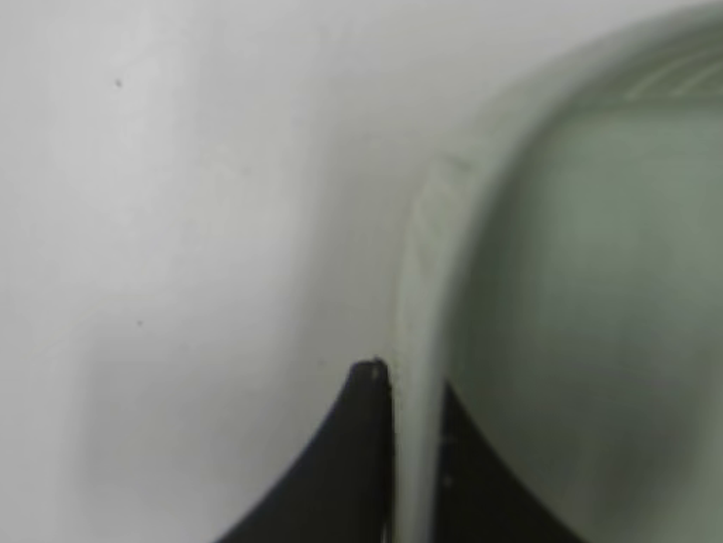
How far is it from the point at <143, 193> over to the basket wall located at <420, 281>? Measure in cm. 7.3 centimetres.
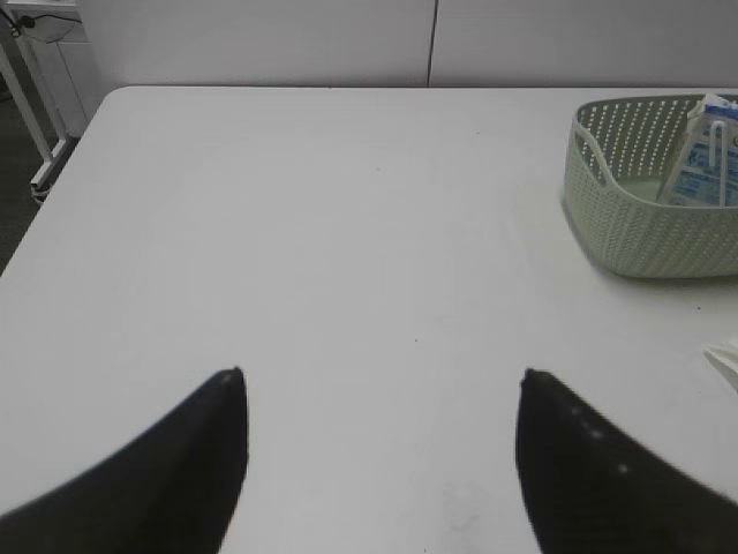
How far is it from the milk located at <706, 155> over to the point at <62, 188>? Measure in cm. 58.2 centimetres.
